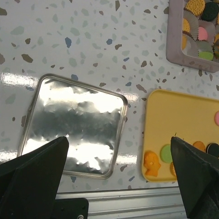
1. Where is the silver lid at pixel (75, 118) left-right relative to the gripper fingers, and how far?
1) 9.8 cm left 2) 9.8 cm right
1)
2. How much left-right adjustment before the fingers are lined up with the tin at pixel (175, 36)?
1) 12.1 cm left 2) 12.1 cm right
2)
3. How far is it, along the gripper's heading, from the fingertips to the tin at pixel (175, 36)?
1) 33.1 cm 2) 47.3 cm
1)
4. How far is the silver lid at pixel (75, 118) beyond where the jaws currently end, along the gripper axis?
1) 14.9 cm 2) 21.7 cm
1)
